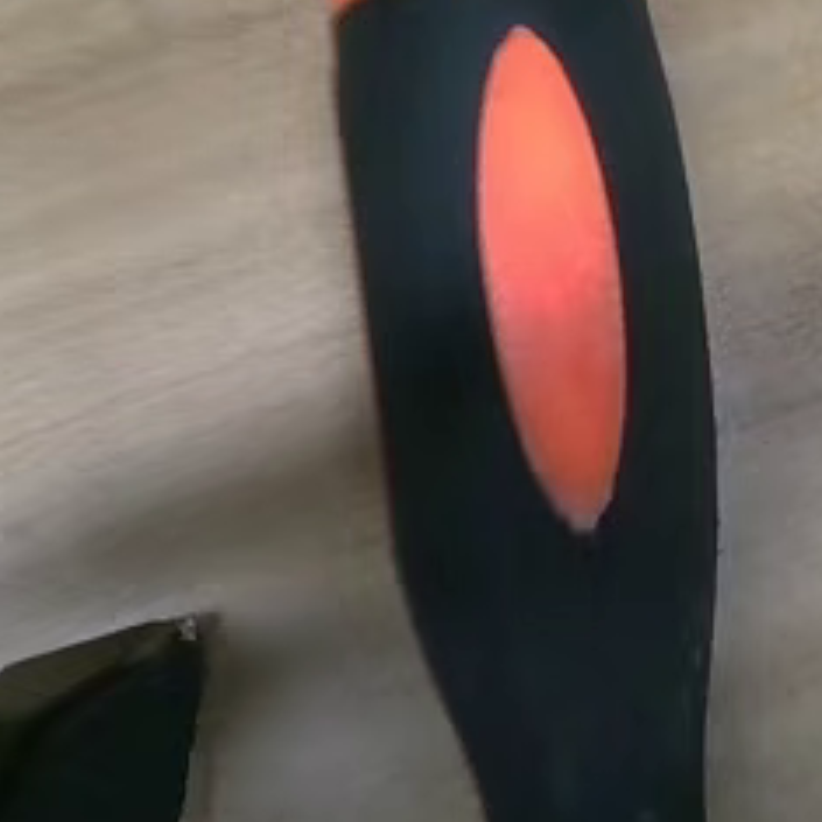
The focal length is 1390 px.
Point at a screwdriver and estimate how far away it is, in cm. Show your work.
Position in the image: (533, 529)
Endpoints: (417, 629), (712, 591)
Apparent size = √((712 − 417)² + (629 − 591)²) = 297 px
True size ≈ 2.1 cm
Depth = focal length × true size / apparent size = 1390 × 2.1 / 297 = 9.8 cm
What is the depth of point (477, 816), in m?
0.108
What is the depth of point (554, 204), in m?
0.093
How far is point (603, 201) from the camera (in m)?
0.093
